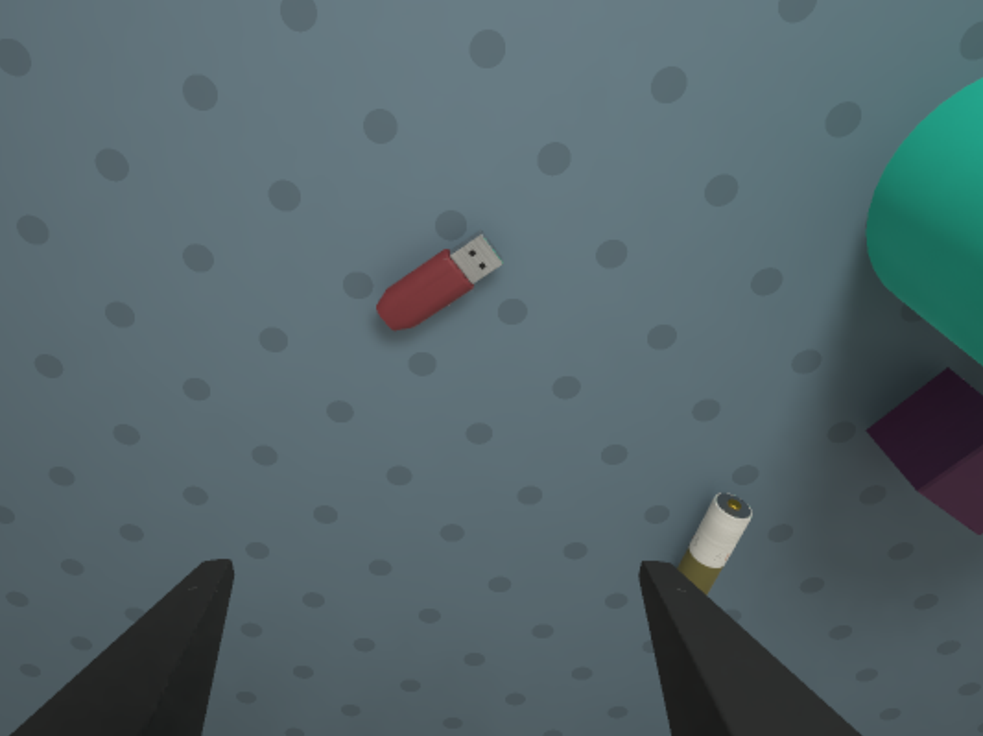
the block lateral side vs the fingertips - Right
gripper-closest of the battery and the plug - The plug
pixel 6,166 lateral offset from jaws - Left 12.9 cm
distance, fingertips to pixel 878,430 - 21.1 cm
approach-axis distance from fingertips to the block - 9.8 cm
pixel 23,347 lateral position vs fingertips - Left 14.2 cm
